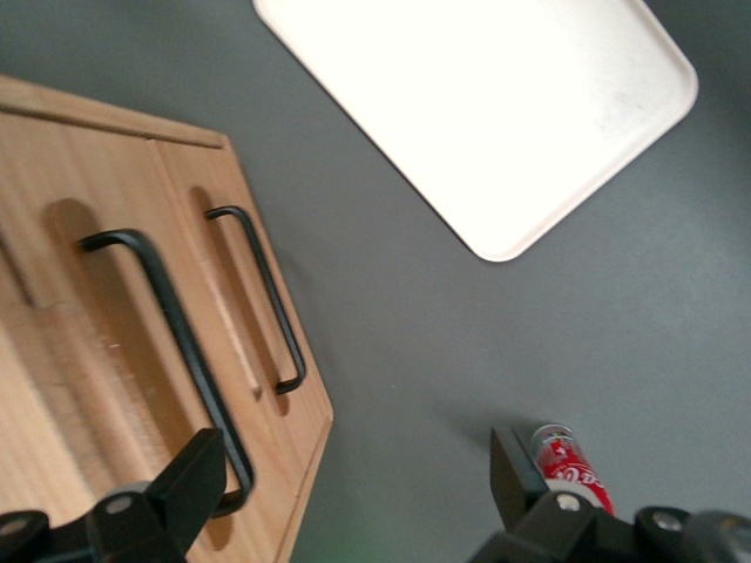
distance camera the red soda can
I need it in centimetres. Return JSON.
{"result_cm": 49.1}

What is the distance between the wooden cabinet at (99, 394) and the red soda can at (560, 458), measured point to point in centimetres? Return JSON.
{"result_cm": 45.5}

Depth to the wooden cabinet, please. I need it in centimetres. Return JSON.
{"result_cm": 20.7}

